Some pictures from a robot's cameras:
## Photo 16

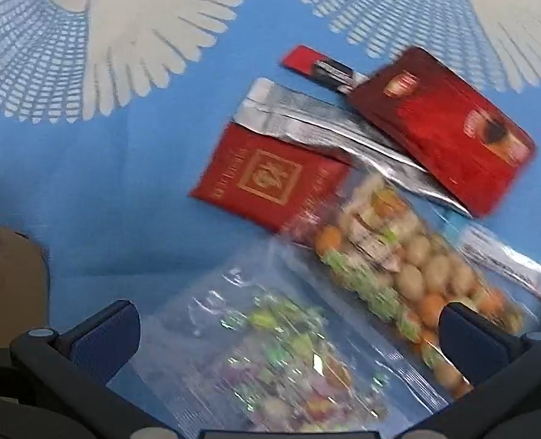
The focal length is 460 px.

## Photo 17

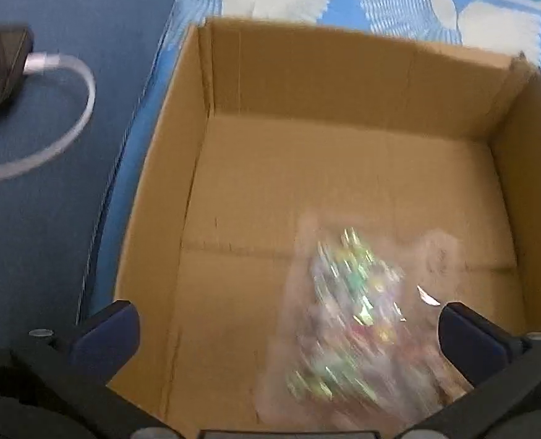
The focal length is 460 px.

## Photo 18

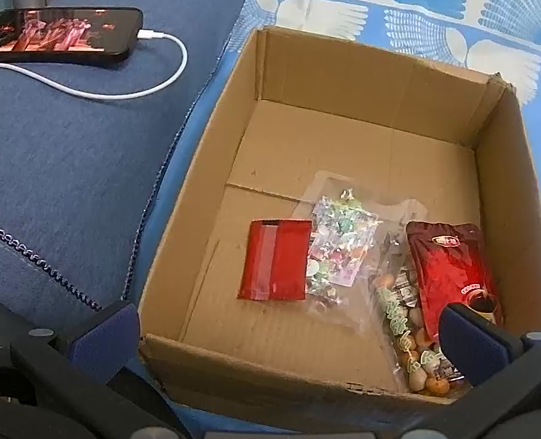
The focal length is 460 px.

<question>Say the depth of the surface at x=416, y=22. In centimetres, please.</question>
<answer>62.0 cm</answer>
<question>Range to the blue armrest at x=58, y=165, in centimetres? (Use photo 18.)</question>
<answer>31.6 cm</answer>
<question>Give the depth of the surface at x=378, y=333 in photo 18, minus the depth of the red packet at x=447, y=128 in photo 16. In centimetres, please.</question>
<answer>12.0 cm</answer>
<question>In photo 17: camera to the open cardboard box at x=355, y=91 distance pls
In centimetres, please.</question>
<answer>36.5 cm</answer>
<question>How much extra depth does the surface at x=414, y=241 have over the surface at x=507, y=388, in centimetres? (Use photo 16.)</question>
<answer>15.3 cm</answer>
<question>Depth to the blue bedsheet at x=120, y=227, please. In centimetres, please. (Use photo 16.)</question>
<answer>25.5 cm</answer>
